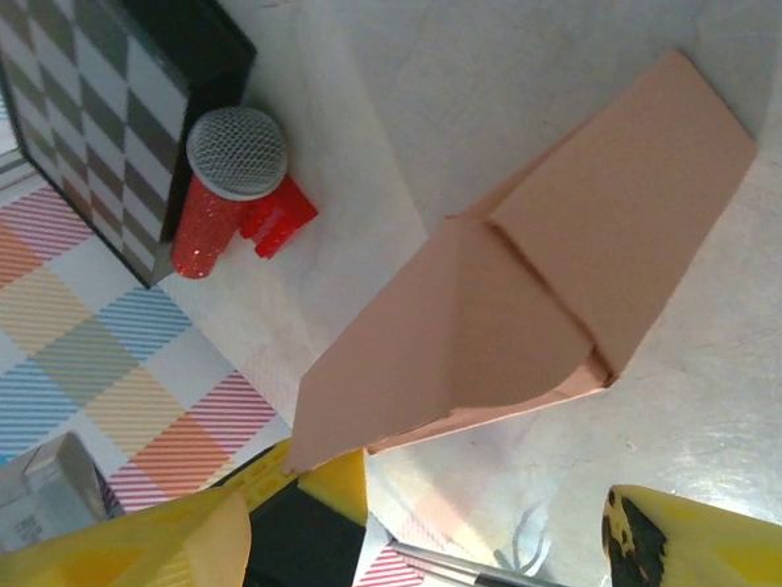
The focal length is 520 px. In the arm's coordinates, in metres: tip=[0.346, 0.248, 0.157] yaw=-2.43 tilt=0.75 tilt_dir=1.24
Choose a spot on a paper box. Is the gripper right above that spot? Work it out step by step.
Paper box: pixel (522, 309)
Going straight down, the gripper lands at: (693, 175)
Gap right in the picture ≈ -0.003 m
Gap up in the picture ≈ 0.024 m, ignoring height (the point only appears below the landing spot because of the viewpoint)
Picture right, in the arm's axes = (cos(yaw), sin(yaw)) = (cos(-2.43), sin(-2.43)) = (-0.757, -0.653)
Picture up, in the arm's axes = (-sin(yaw), cos(yaw)) = (0.653, -0.757)
Move = gap right × picture right + gap up × picture up = -0.003 × (-0.757, -0.653) + 0.024 × (0.653, -0.757) = (0.018, -0.016) m
Goal = tip + move = (0.346, 0.248) + (0.018, -0.016) = (0.364, 0.232) m
Distance to move = √(0.018² + (-0.016)²) = 0.024 m
Lined up (within 0.02 m)? 0.024 ≥ 0.02, so no
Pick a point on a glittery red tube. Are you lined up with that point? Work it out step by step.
Glittery red tube: pixel (209, 223)
Going straight down, the gripper lands at: (693, 175)
Gap right in the picture ≈ -0.259 m
Gap up in the picture ≈ -0.108 m
Picture right, in the arm's axes = (cos(yaw), sin(yaw)) = (cos(-2.43), sin(-2.43)) = (-0.757, -0.653)
Picture up, in the arm's axes = (-sin(yaw), cos(yaw)) = (0.653, -0.757)
Move = gap right × picture right + gap up × picture up = -0.259 × (-0.757, -0.653) + (-0.108) × (0.653, -0.757) = (0.126, 0.251) m
Goal = tip + move = (0.346, 0.248) + (0.126, 0.251) = (0.472, 0.499) m
Distance to move = √(0.126² + 0.251²) = 0.281 m
Lined up (within 0.02 m)? 0.281 ≥ 0.02, so no
